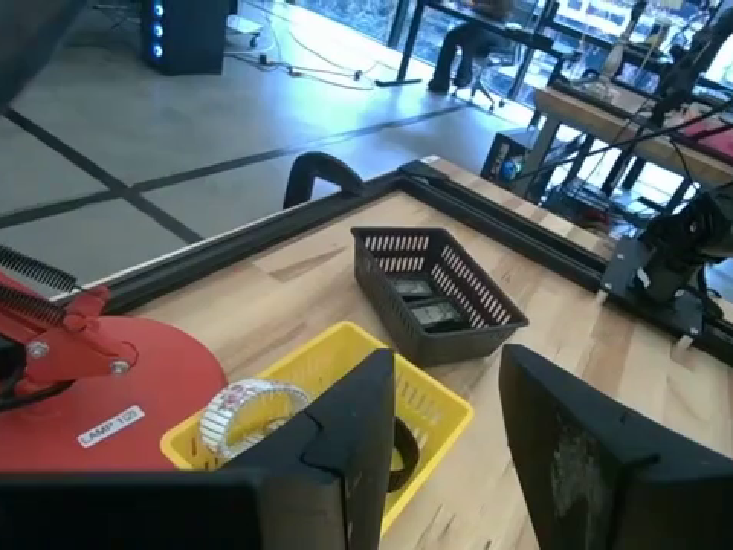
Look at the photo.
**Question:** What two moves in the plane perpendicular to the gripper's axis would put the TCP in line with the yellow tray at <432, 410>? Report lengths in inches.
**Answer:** right: 0.2 in; down: 5.6 in

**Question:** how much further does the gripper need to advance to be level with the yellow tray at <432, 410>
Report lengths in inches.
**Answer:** about 7.4 in

